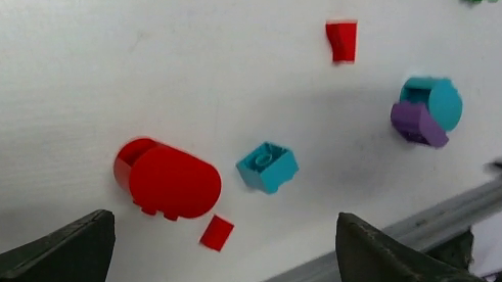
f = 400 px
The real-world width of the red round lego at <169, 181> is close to 0.04 metres.
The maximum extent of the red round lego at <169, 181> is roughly 0.07 metres.
